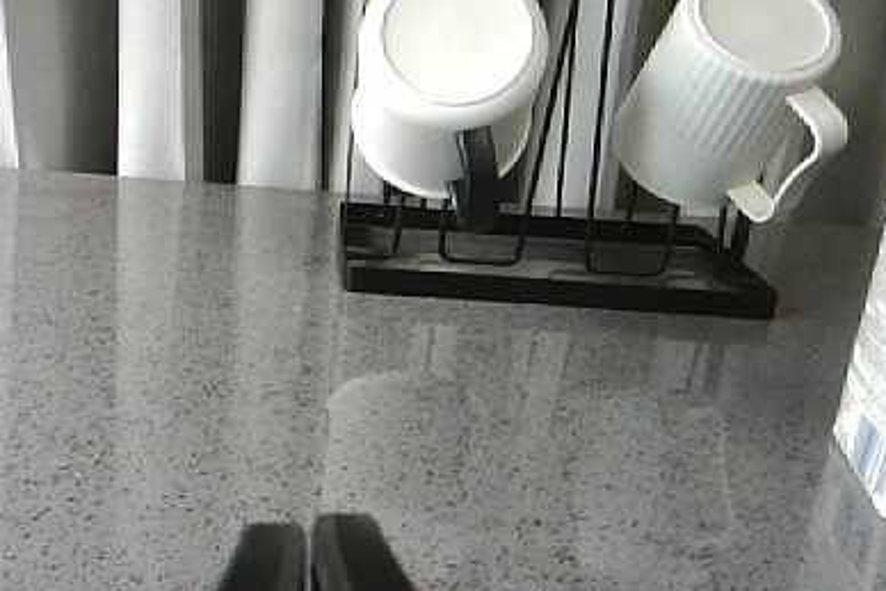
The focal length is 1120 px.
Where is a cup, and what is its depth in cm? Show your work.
Location: (747, 44)
Edges: (655, 48), (839, 150)
Size in pixels = sqrt((839 - 655)**2 + (150 - 48)**2) = 210 px
Physical size ~ 9.6 cm
Distance = focal length * physical size / size in pixels = 1120 * 9.6 / 210 = 51.2 cm
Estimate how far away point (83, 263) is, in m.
0.59
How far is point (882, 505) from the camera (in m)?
0.39
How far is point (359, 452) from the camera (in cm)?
40.6
